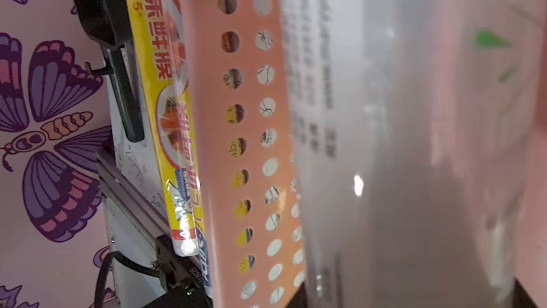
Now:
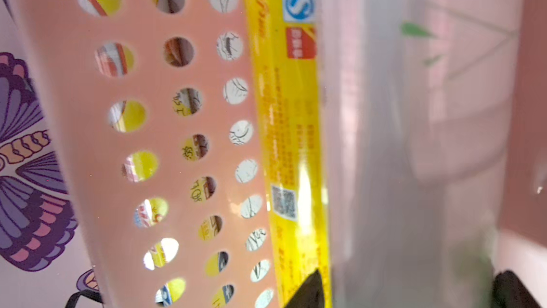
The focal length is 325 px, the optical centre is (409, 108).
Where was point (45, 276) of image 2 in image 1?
[68, 248]
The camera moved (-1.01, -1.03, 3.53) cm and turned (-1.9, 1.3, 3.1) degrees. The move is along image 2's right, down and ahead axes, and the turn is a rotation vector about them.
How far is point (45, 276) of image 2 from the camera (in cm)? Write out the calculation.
Same point in image 1: (68, 248)
Lens distortion: small, but non-square pixels can throw off triangulation
Depth by eye ≈ 47.8 cm
